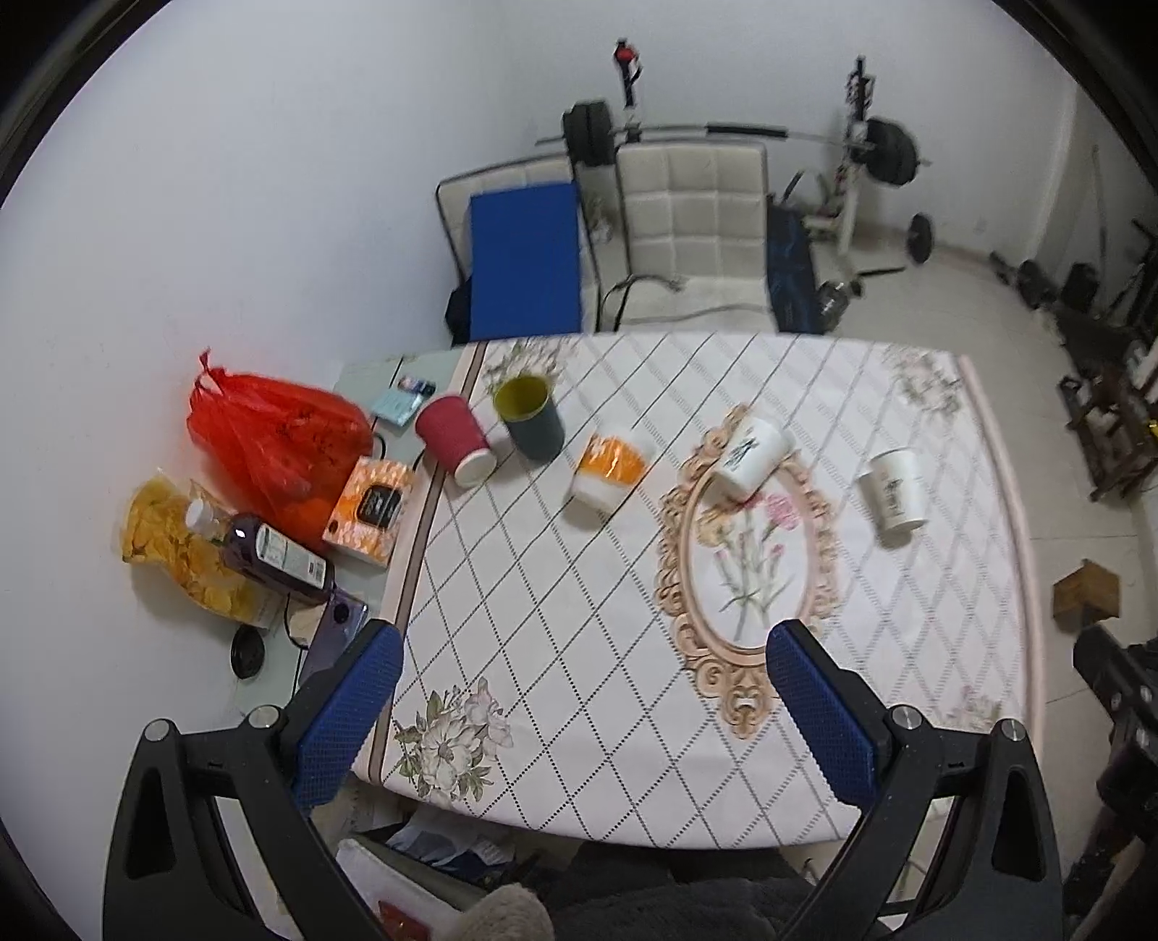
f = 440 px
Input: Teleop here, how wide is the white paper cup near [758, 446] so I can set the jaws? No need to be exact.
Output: approximately 6 cm
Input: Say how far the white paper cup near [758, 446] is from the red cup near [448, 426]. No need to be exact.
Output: approximately 40 cm
